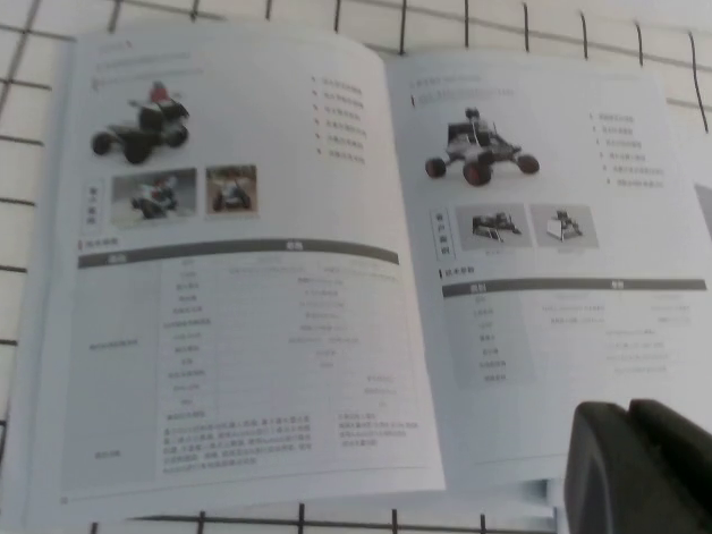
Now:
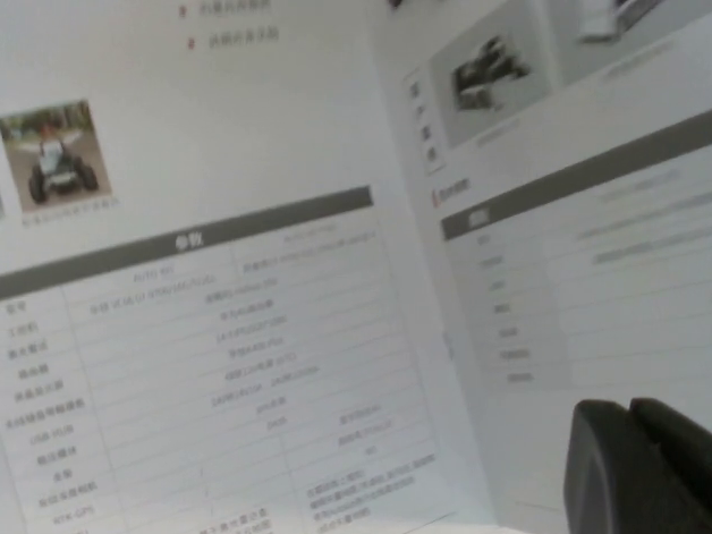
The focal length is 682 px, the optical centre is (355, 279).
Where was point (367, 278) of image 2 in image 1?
[391, 299]
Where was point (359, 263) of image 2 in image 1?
[386, 289]
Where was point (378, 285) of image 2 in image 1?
[397, 305]
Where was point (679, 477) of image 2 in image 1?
on the gripper
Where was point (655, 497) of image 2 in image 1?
on the gripper
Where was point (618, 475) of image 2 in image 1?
on the gripper
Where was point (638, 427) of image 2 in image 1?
on the gripper
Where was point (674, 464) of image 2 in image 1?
on the gripper
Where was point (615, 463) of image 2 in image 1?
on the gripper
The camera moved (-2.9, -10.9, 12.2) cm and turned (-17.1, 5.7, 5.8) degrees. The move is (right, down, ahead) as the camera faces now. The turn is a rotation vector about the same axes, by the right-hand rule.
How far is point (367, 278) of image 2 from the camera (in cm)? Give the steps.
Match in image 1: (391, 299)
Lens distortion: small
Without the rotation = (391, 299) rotated by (17.1, -5.7, -5.8) degrees = (314, 91)
Disparity in y = 91 - 278 = -187 px
Pixels from centre = 91 - 279 = -188 px
Depth = (focal length · move down - pixels from centre · move ahead) / disparity = (682 · (-10.9) - (-188) · 12.2) / (-187) = (-7433.8 - (-2293.6)) / (-187) = -5140.2 / (-187) = 27.5 cm
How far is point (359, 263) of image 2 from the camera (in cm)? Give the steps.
Match in image 1: (386, 289)
Lens distortion: small
Without the rotation = (386, 289) rotated by (17.1, -5.7, -5.8) degrees = (308, 80)
Disparity in y = 80 - 263 = -183 px
Pixels from centre = 80 - 279 = -199 px
Depth = (focal length · move down - pixels from centre · move ahead) / disparity = (682 · (-10.9) - (-199) · 12.2) / (-183) = (-7433.8 - (-2427.8)) / (-183) = -5006 / (-183) = 27.4 cm
